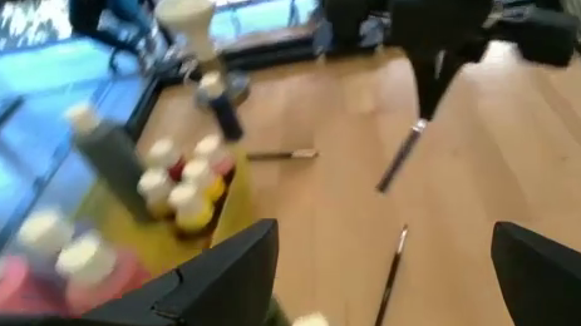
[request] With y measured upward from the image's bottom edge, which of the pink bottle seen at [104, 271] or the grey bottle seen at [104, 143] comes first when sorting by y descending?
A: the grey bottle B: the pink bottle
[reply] A: the grey bottle
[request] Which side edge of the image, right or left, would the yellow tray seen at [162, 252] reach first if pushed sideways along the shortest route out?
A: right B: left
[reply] B: left
